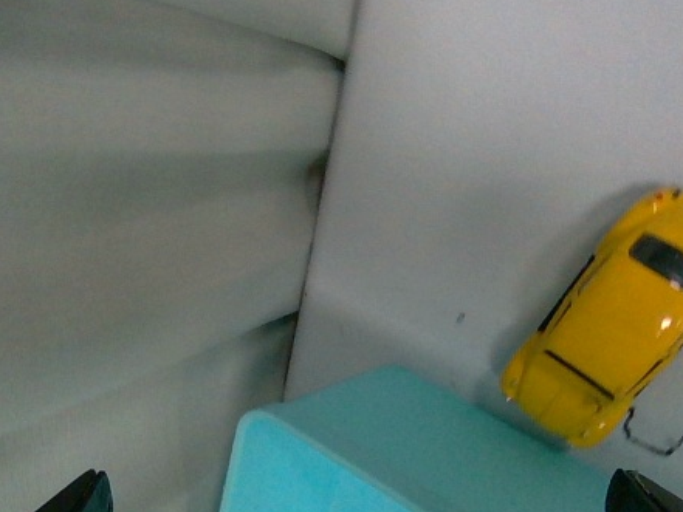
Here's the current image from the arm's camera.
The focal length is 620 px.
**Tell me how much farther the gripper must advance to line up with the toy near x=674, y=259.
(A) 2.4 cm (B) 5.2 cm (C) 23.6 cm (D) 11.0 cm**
D

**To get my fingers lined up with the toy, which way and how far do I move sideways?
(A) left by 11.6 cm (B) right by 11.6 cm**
B

